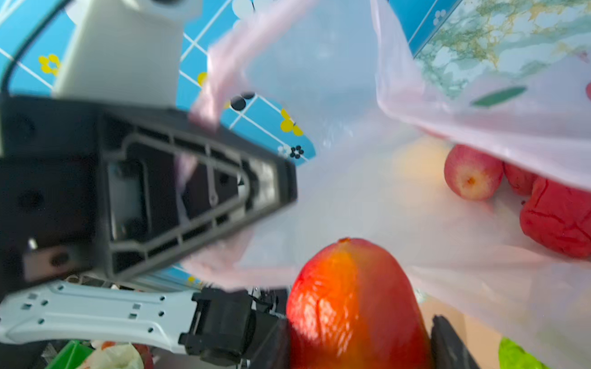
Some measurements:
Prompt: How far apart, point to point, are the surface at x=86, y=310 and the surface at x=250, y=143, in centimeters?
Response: 41.9 cm or so.

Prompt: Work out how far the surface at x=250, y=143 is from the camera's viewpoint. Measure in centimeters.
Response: Somewhere near 11.8 cm.

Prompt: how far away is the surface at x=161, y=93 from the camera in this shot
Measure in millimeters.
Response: I'd say 167 mm.

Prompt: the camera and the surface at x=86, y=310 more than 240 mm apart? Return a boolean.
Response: true

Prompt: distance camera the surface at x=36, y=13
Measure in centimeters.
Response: It's 52.0 cm away.

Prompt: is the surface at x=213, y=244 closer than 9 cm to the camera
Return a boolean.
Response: false

